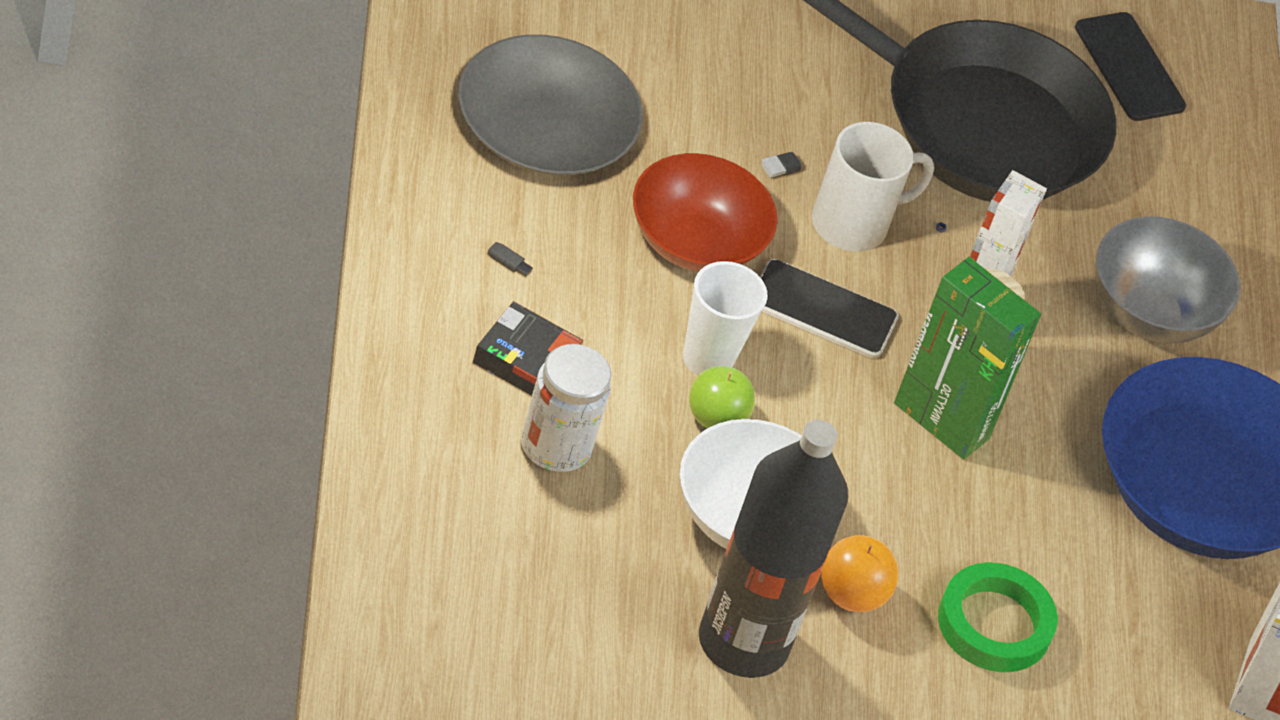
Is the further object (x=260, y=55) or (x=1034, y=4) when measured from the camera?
(x=260, y=55)

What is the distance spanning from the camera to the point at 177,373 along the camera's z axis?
5.41m

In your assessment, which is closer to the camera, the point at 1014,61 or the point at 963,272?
the point at 963,272

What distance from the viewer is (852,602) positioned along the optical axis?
4.20 meters

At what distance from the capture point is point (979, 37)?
471.0cm

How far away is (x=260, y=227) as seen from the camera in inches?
219.67

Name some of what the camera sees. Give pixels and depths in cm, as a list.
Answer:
- cup (721, 315): 429.3 cm
- bowl (1165, 279): 457.4 cm

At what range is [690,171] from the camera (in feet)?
14.78

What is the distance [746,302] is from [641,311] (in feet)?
0.39

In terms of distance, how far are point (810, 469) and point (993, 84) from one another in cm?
86.6

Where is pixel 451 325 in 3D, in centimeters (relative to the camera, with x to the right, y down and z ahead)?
(-18.2, -3.3, 435.7)

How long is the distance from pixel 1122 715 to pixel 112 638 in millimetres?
1403

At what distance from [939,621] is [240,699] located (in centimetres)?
116.0

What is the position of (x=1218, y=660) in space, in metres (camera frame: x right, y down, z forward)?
(0.550, 0.285, 4.283)

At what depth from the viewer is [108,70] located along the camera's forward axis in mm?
5695

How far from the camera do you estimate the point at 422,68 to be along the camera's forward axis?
14.977 ft

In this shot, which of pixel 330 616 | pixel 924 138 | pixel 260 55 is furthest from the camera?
pixel 260 55

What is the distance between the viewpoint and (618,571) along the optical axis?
4207 mm
